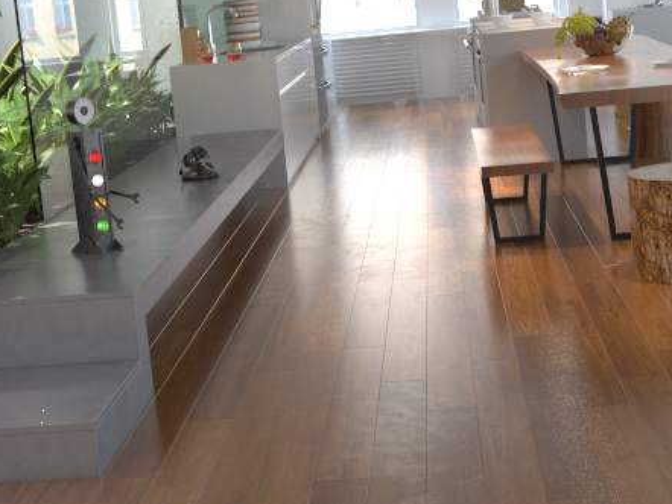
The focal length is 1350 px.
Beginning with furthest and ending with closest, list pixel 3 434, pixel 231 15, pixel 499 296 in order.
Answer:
pixel 231 15 > pixel 499 296 > pixel 3 434

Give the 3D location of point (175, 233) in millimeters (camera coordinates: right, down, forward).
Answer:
(-605, -73, 5069)

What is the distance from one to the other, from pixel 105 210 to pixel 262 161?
2674mm

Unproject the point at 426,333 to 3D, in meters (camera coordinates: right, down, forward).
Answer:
(0.32, 0.28, 4.77)

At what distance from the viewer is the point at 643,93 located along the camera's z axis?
5524 millimetres

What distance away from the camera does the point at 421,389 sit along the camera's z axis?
4143 millimetres

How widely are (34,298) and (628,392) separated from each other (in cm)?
182

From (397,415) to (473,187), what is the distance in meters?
3.97

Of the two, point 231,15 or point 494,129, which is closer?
point 494,129

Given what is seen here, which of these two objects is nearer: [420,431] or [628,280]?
[420,431]

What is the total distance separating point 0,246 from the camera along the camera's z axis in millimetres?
5310

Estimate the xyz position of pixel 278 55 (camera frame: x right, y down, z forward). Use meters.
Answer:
(-0.36, -1.25, 8.50)

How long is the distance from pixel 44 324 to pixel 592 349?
1.75 metres

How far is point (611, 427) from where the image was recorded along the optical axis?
3.67 metres

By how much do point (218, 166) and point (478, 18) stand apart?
14.7 ft

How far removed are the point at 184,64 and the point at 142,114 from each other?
3.38ft

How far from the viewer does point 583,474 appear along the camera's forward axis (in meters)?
3.36

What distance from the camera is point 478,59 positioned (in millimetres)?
9799

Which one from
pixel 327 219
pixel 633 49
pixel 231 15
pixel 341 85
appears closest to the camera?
pixel 327 219

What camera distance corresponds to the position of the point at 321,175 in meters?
8.79

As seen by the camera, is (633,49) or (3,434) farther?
(633,49)

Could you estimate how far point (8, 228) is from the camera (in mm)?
5221

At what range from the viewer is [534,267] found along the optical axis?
5616 mm
